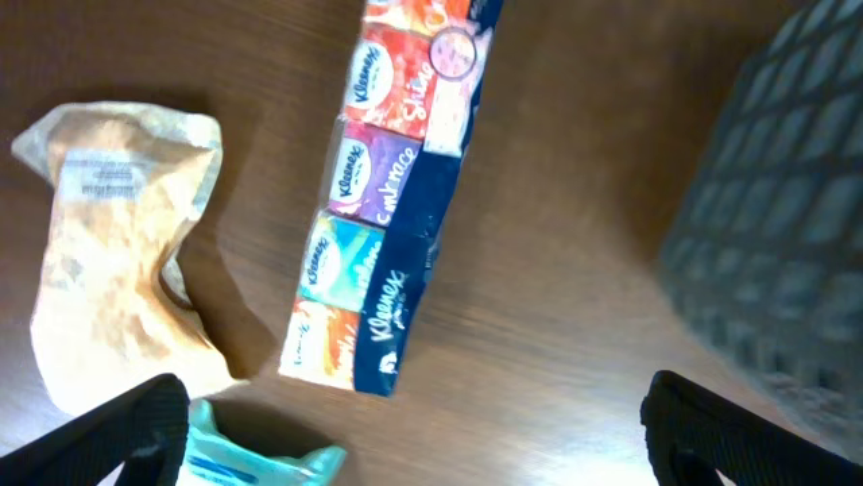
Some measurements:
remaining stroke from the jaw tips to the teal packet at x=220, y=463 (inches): 5.2
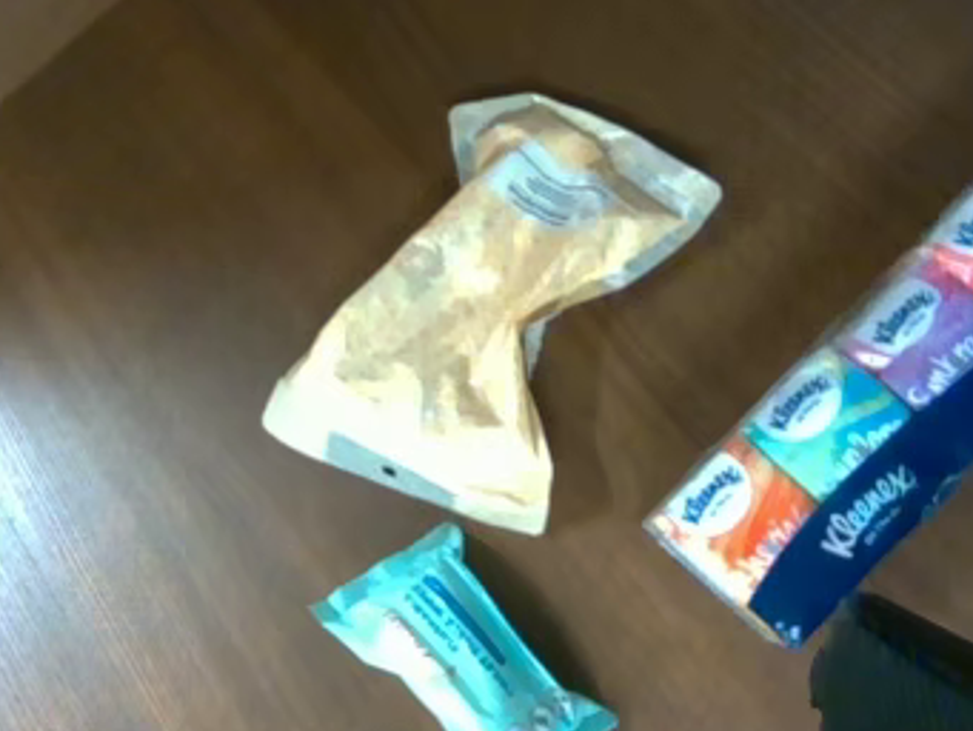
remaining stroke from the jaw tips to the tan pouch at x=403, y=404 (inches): 12.4
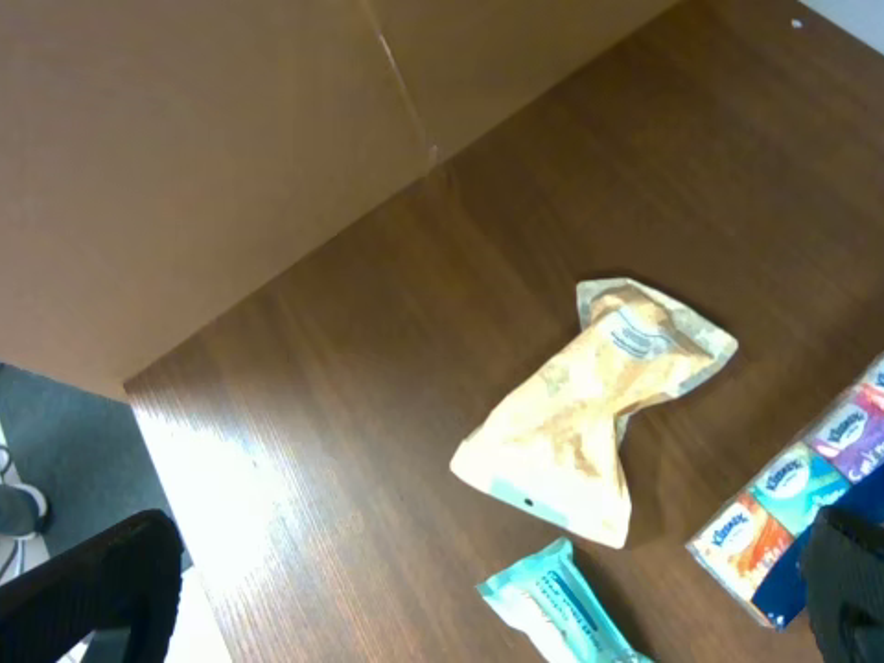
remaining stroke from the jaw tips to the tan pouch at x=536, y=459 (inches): 12.0
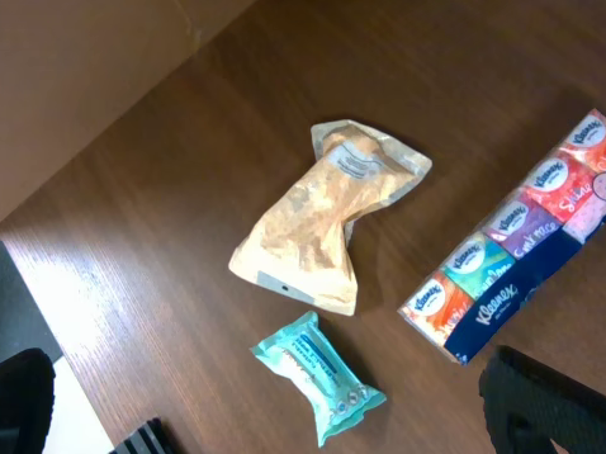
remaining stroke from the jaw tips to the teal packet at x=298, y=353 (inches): 9.5
